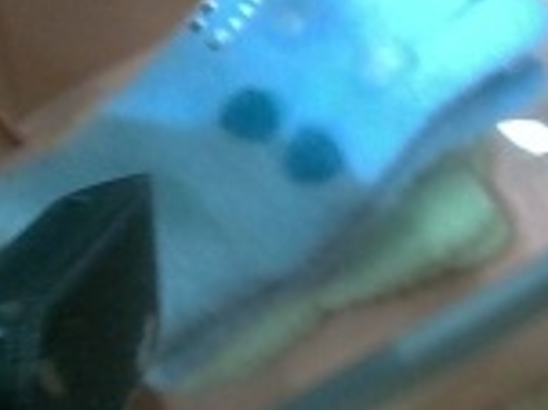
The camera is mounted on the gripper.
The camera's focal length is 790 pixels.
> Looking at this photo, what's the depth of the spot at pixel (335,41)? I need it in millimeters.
178
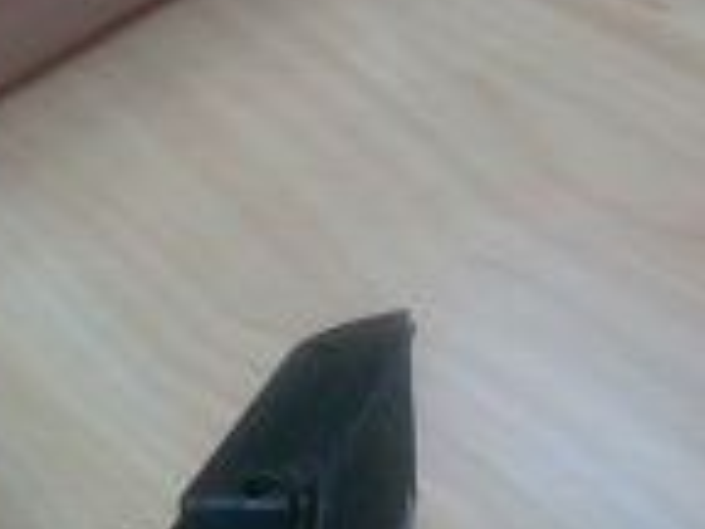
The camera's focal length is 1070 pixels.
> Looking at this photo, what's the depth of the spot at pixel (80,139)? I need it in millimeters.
327
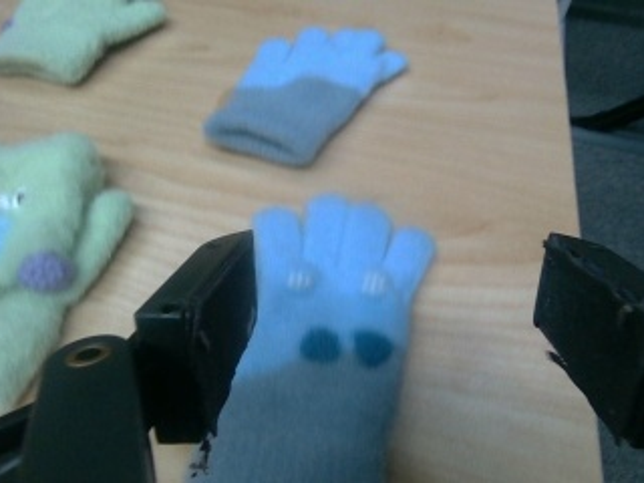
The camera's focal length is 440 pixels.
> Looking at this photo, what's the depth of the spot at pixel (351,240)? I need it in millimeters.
179
